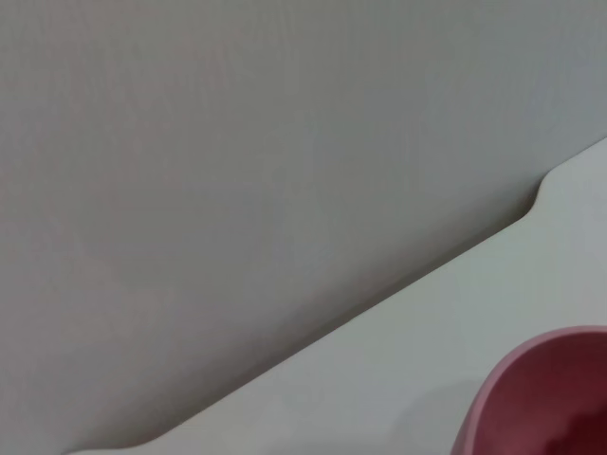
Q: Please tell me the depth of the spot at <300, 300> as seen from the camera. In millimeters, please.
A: About 395 mm.
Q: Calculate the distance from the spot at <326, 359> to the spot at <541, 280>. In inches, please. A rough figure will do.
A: About 6 in.
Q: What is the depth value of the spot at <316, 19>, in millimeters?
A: About 272 mm.
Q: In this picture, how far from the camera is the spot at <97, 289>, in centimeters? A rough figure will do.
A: About 30 cm.
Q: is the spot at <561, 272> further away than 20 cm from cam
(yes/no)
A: Yes.
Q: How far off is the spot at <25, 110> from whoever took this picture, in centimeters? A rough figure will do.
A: About 23 cm.
